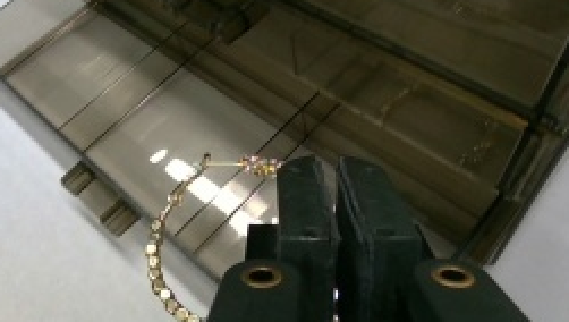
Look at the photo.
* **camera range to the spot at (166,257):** 7 in
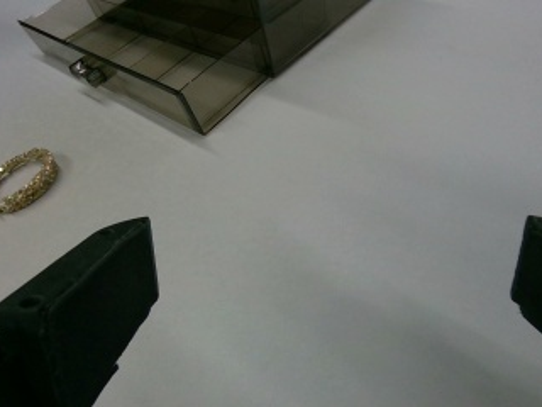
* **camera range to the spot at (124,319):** 3 in
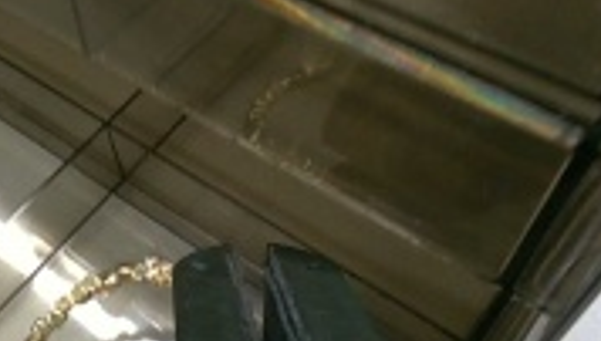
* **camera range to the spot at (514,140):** 3 in
